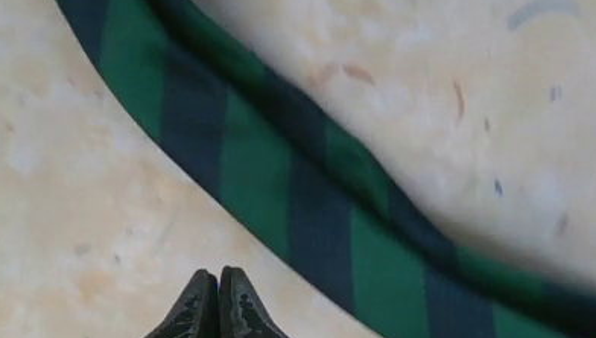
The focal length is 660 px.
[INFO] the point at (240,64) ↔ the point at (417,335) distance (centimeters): 11
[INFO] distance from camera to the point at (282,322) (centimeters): 24
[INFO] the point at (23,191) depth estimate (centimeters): 23
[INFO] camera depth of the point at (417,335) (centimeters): 23
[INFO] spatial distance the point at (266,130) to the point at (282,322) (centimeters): 7
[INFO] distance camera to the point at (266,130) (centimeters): 22
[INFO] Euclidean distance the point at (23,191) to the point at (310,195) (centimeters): 11
